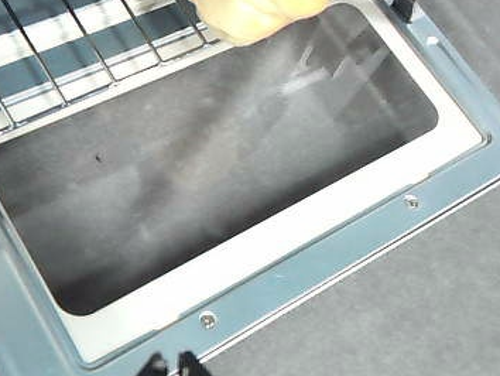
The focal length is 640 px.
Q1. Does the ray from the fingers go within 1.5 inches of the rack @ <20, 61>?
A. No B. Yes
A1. A. No

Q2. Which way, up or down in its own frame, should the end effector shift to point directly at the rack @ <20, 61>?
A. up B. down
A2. A. up

